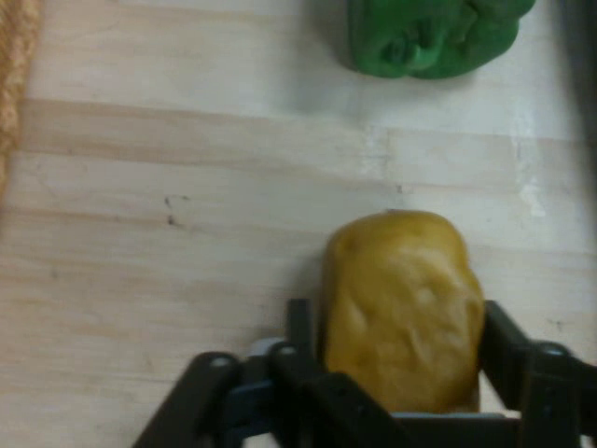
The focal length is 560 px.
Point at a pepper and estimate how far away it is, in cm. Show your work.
Location: (427, 39)
Endpoints: (350, 39), (514, 39)
Apparent size = 514 − 350 = 164 px
Actual size ≈ 6.1 cm
Depth = focal length × actual size ÷ apparent size = 560 × 6.1 ÷ 164 = 20.8 cm
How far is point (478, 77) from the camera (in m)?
0.241
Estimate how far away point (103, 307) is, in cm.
21.9
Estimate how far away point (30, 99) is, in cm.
23.5
